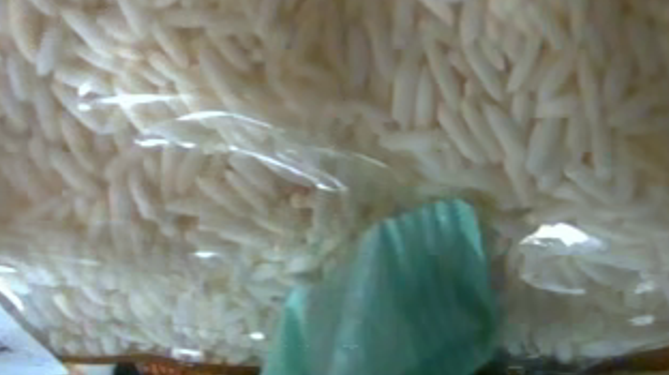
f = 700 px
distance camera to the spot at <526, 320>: 79 millimetres
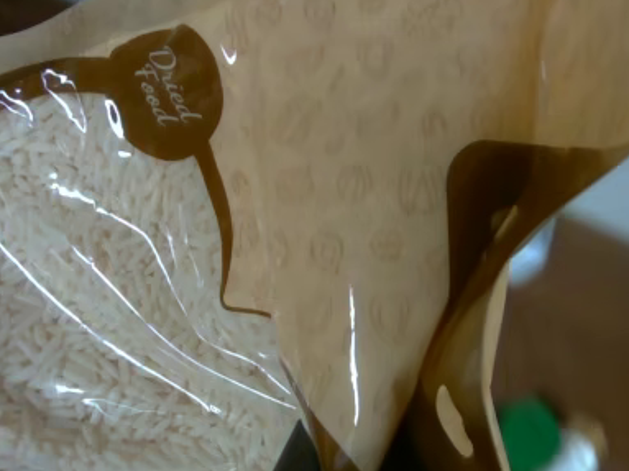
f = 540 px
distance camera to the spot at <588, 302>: 675 millimetres
